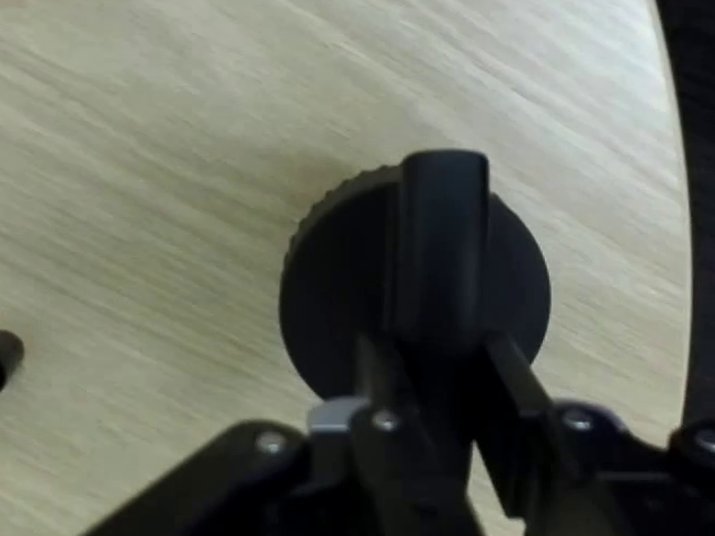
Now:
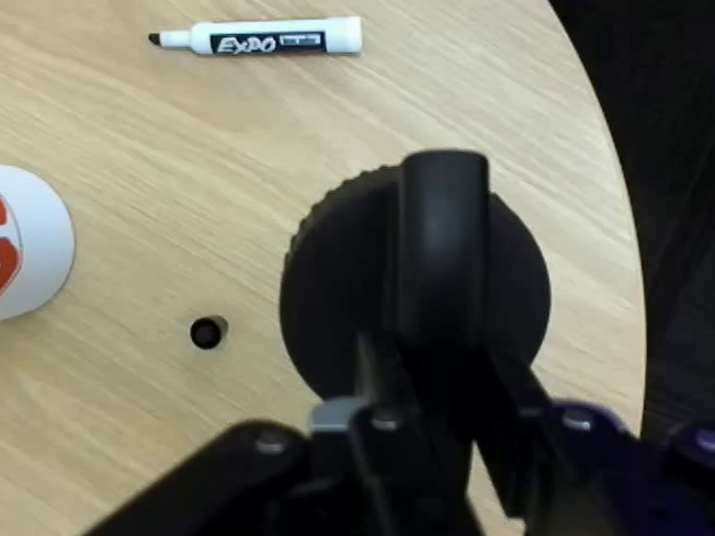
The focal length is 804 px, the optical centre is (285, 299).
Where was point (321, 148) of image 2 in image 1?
[164, 36]
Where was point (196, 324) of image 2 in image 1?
out of view
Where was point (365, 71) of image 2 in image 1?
out of view
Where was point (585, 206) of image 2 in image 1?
[610, 133]
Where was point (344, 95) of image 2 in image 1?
out of view
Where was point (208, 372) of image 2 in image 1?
out of view
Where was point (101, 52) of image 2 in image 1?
out of view
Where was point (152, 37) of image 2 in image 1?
out of view
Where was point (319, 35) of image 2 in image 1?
out of view
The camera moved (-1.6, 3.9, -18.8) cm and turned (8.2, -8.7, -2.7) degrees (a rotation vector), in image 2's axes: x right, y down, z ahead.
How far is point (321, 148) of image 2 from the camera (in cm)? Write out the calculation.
Same point in image 1: (164, 36)
Lens distortion: small
Without the rotation = (164, 36) rotated by (-8.2, 8.7, 2.7) degrees = (298, 158)
Shift in x = 298 - 321 = -23 px
Pixels from centre = 298 - 285 = 13 px
Depth = (focal length · move right - pixels from centre · move ahead) / shift = (804 · (-1.6) - 13 · (-18.8)) / (-23) = (-1286.4 - (-244.4)) / (-23) = -1042 / (-23) = 45.3 cm
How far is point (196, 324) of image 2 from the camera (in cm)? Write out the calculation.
Same point in image 1: out of view, so can't triangulate
Depth by eye ≈ 45.3 cm
